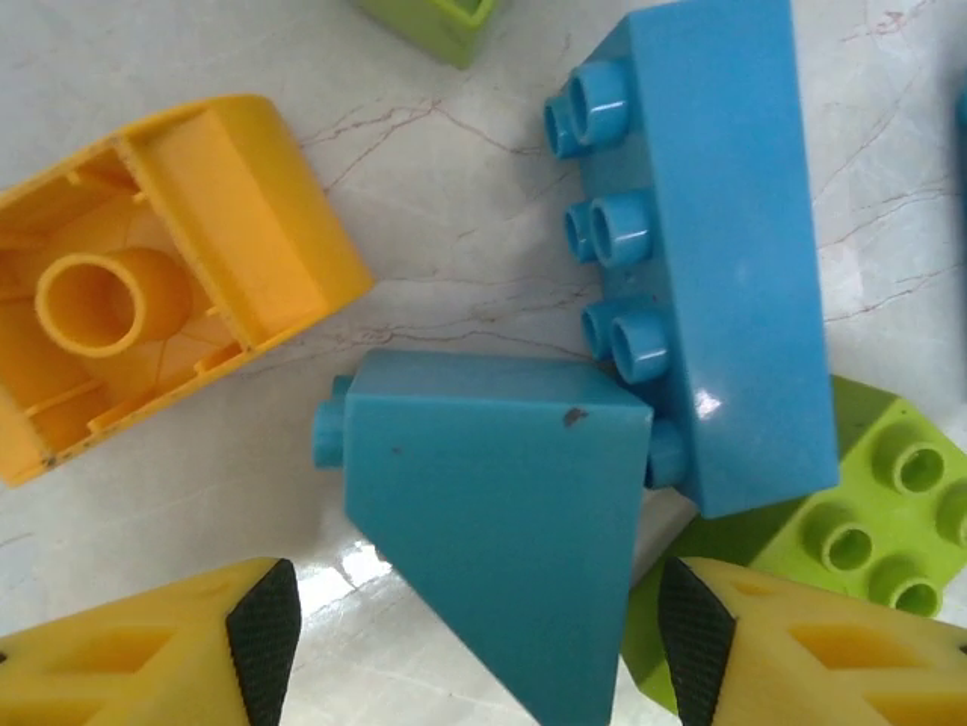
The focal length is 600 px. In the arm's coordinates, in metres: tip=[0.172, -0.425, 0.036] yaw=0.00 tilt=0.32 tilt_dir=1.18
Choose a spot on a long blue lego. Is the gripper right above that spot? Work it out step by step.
Long blue lego: pixel (710, 259)
Where the gripper would land: (479, 589)
Offset right in the image: about 0.026 m
Offset up in the image: about 0.051 m
Image right, in the arm's axes = (cos(yaw), sin(yaw)) = (cos(0.00), sin(0.00)) = (1.000, 0.000)
Image up, in the arm's axes = (-sin(yaw), cos(yaw)) = (0.000, 1.000)
Move = offset right * image right + offset up * image up = 0.026 * (1.000, 0.000) + 0.051 * (0.000, 1.000) = (0.026, 0.051) m
New position = tip + move = (0.172, -0.425) + (0.026, 0.051) = (0.198, -0.374) m
Distance to move = sqrt(0.026^2 + 0.051^2) = 0.057 m
Lined up (within 0.02 m)? 0.057 >= 0.02, so no
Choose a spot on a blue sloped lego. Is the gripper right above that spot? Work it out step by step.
Blue sloped lego: pixel (500, 516)
Where the gripper would land: (479, 589)
Offset right in the image: about 0.000 m
Offset up in the image: about 0.018 m
Image right, in the arm's axes = (cos(yaw), sin(yaw)) = (cos(0.00), sin(0.00)) = (1.000, 0.000)
Image up, in the arm's axes = (-sin(yaw), cos(yaw)) = (0.000, 1.000)
Move = offset right * image right + offset up * image up = 0.000 * (1.000, 0.000) + 0.018 * (0.000, 1.000) = (0.000, 0.018) m
New position = tip + move = (0.172, -0.425) + (0.000, 0.018) = (0.172, -0.407) m
Distance to move = sqrt(0.000^2 + 0.018^2) = 0.018 m
Lined up (within 0.02 m)? 0.018 < 0.02, so yes
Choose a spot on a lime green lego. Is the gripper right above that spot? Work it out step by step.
Lime green lego: pixel (871, 516)
Where the gripper would land: (479, 589)
Offset right in the image: about 0.063 m
Offset up in the image: about 0.010 m
Image right, in the arm's axes = (cos(yaw), sin(yaw)) = (cos(0.00), sin(0.00)) = (1.000, 0.000)
Image up, in the arm's axes = (-sin(yaw), cos(yaw)) = (0.000, 1.000)
Move = offset right * image right + offset up * image up = 0.063 * (1.000, 0.000) + 0.010 * (0.000, 1.000) = (0.063, 0.010) m
New position = tip + move = (0.172, -0.425) + (0.063, 0.010) = (0.235, -0.415) m
Distance to move = sqrt(0.063^2 + 0.010^2) = 0.064 m
Lined up (within 0.02 m)? 0.064 >= 0.02, so no
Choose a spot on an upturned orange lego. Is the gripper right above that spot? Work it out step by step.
Upturned orange lego: pixel (153, 274)
Where the gripper would land: (479, 589)
Offset right in the image: about -0.045 m
Offset up in the image: about 0.049 m
Image right, in the arm's axes = (cos(yaw), sin(yaw)) = (cos(0.00), sin(0.00)) = (1.000, 0.000)
Image up, in the arm's axes = (-sin(yaw), cos(yaw)) = (0.000, 1.000)
Move = offset right * image right + offset up * image up = -0.045 * (1.000, 0.000) + 0.049 * (0.000, 1.000) = (-0.045, 0.049) m
New position = tip + move = (0.172, -0.425) + (-0.045, 0.049) = (0.127, -0.376) m
Distance to move = sqrt((-0.045)^2 + 0.049^2) = 0.067 m
Lined up (within 0.02 m)? 0.067 >= 0.02, so no
